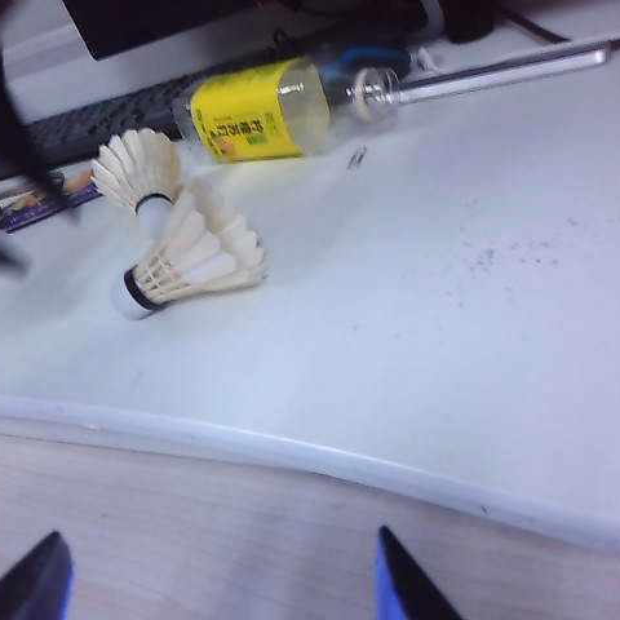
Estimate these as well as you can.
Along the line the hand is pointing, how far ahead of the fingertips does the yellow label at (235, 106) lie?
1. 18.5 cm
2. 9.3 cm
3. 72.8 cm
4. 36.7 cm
4.
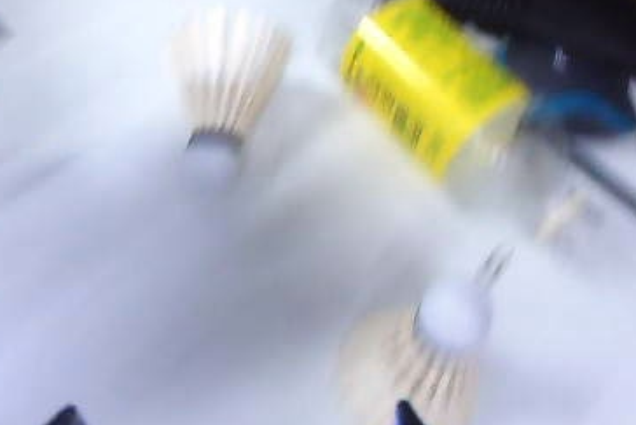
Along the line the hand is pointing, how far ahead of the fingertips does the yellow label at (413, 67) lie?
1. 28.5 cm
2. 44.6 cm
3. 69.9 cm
1.
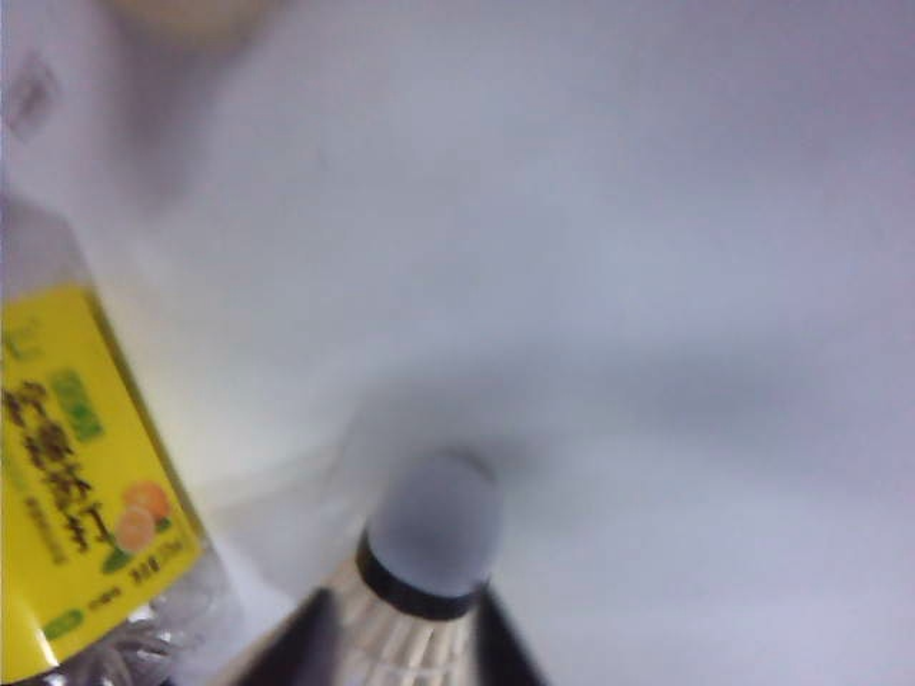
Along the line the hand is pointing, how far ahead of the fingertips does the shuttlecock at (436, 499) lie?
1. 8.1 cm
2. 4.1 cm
2.
